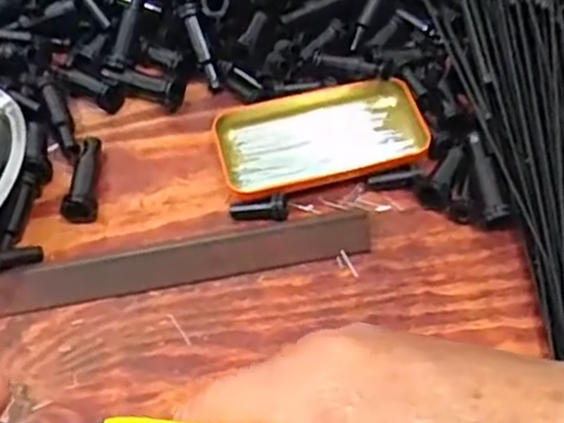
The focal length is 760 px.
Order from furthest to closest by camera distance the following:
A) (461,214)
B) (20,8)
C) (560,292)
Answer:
1. (20,8)
2. (461,214)
3. (560,292)

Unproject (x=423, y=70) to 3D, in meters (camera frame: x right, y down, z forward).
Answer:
(0.105, -0.104, 0.560)

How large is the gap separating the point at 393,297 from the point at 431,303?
0.078 feet

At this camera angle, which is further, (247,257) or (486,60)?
(486,60)

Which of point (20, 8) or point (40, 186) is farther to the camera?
point (20, 8)

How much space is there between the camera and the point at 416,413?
0.520 ft

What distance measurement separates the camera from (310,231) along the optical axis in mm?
497

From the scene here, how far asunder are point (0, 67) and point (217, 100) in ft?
0.550

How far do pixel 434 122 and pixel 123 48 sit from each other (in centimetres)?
24.7

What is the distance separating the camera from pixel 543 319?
0.460 m

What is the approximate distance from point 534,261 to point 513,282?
0.73 inches

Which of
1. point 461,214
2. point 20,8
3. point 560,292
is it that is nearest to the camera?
point 560,292

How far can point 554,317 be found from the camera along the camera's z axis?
451 mm

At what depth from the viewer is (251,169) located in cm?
54.0

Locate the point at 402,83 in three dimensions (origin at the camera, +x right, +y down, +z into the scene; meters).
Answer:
(0.088, -0.093, 0.553)

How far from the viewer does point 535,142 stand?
502mm

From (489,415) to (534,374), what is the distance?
0.016m

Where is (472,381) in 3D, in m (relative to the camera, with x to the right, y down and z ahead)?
(0.041, 0.036, 0.162)

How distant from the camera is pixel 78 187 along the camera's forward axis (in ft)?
1.706

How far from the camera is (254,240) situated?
19.52 inches

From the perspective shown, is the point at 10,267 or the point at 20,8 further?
the point at 20,8

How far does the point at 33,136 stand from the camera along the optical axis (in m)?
0.551
